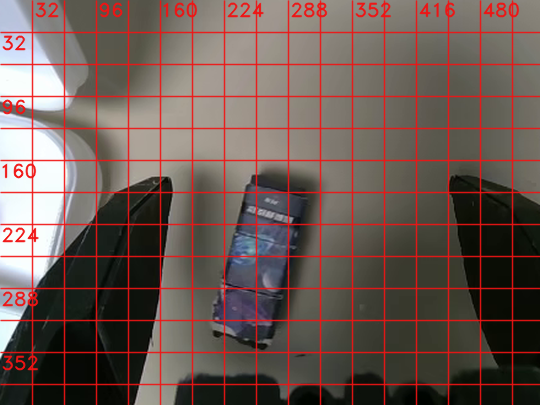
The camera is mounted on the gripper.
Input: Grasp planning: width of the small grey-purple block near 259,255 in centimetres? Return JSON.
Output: {"answer_cm": 1.6}
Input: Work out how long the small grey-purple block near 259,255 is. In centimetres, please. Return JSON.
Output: {"answer_cm": 4.0}
